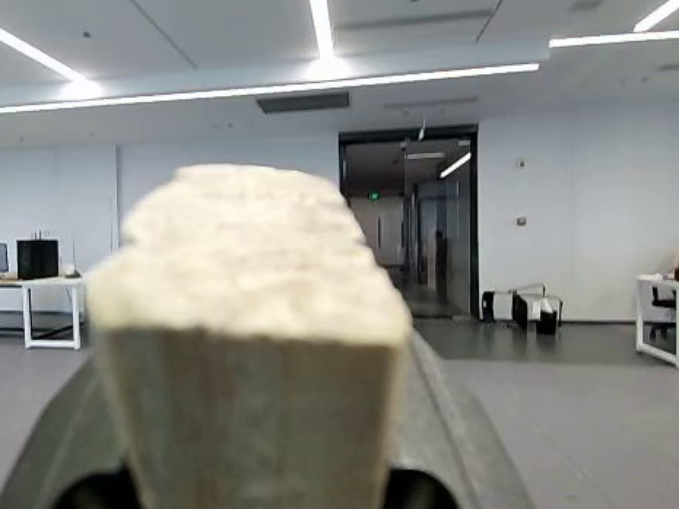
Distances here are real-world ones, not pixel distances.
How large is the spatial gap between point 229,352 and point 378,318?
18mm

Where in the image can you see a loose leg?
(251, 279)

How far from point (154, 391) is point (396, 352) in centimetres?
2.8

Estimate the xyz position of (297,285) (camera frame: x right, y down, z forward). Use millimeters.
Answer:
(-6, 4, 56)

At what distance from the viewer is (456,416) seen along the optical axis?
0.062 meters

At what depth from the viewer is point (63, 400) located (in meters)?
0.060

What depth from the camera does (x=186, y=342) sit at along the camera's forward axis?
47 mm

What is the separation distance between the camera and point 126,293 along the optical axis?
0.160 ft

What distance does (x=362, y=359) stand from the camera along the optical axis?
5.1 cm

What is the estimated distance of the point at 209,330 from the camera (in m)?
0.048

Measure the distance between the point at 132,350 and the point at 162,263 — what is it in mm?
12

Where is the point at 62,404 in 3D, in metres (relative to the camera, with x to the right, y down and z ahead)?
(-0.040, 0.022, 0.060)

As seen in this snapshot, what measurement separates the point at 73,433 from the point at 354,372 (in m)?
0.039

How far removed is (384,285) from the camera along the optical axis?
0.204 ft

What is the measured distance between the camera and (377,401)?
53 mm
